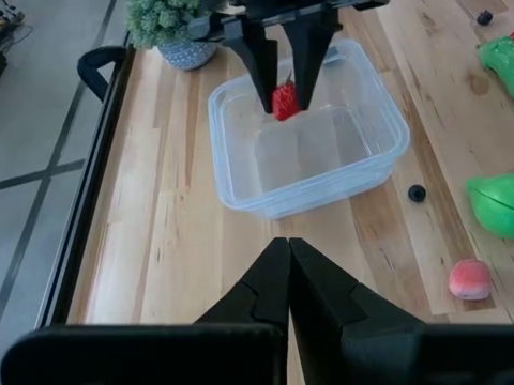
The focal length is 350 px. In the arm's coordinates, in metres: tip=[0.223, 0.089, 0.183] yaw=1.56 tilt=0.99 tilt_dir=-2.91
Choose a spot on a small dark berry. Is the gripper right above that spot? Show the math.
Small dark berry: pixel (417, 193)
Where the gripper would land: (363, 357)
Offset right in the picture: about 0.068 m
Offset up in the picture: about 0.131 m
Picture right, in the arm's axes = (cos(yaw), sin(yaw)) = (cos(1.56), sin(1.56)) = (0.011, 1.000)
Picture up, in the arm's axes = (-sin(yaw), cos(yaw)) = (-1.000, 0.011)
Move = offset right * picture right + offset up * picture up = 0.068 * (0.011, 1.000) + 0.131 * (-1.000, 0.011) = (-0.130, 0.069) m
Goal = tip + move = (0.223, 0.089) + (-0.130, 0.069) = (0.093, 0.158) m
Length of the move = sqrt((-0.130)^2 + 0.069^2) = 0.147 m
Lined up (within 0.02 m)? 0.147 >= 0.02, so no
